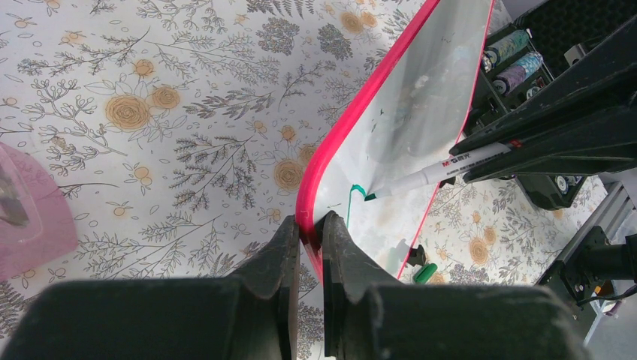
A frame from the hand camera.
> If I'm looking through this camera, how far away is point (203, 78)?
37.3 centimeters
> Of point (534, 53) and point (61, 25), which lies nearer to the camera?
Point (61, 25)
> Please report the distance between the lens and point (363, 48).
50.8 centimeters
> distance point (61, 25) and point (363, 48)
38.2 centimeters
> Camera-wise, point (587, 301) or point (316, 170), which is closer?
Point (316, 170)
> Estimate the camera's range to point (214, 325).
3.1 centimeters
> Please compute the straight-line distance between point (203, 78) and point (214, 325).
38.9 centimeters
> what is distance between point (316, 170) and point (587, 301)
68.6 centimeters
